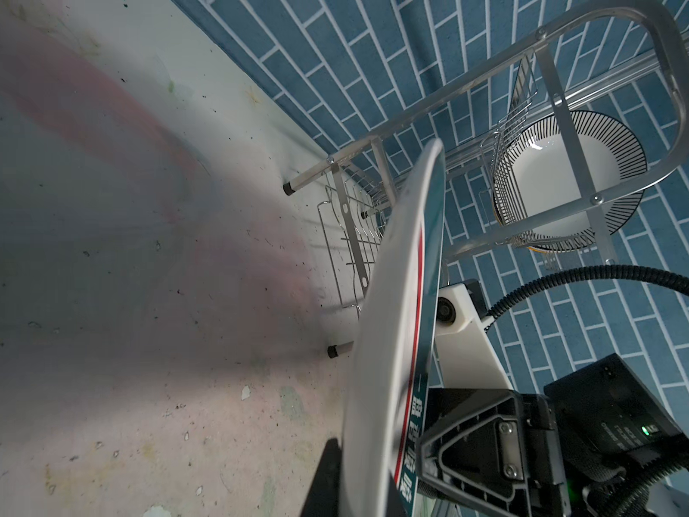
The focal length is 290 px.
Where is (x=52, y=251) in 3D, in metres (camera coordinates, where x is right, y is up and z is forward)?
(-0.167, 0.003, 0.171)

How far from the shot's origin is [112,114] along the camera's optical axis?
231 millimetres

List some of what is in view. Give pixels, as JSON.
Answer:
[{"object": "plate", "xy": [395, 314]}]

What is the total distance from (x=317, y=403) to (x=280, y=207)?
23.7cm

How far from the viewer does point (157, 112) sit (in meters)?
0.268

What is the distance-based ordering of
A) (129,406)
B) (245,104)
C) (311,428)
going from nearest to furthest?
(129,406) < (311,428) < (245,104)

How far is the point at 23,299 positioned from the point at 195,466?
140 mm

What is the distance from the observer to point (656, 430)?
144mm

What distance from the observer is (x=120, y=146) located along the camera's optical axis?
0.228 m

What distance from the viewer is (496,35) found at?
1.662 ft

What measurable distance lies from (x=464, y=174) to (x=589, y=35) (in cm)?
31.0

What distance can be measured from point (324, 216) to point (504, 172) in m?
0.310

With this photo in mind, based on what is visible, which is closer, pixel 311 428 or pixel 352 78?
pixel 311 428

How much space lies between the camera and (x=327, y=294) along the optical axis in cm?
42.7

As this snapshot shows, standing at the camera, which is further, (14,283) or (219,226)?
(219,226)

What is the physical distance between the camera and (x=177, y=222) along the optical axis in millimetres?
249

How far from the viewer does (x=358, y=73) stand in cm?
50.9

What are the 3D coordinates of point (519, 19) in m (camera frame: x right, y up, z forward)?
(0.288, 0.364, 0.490)
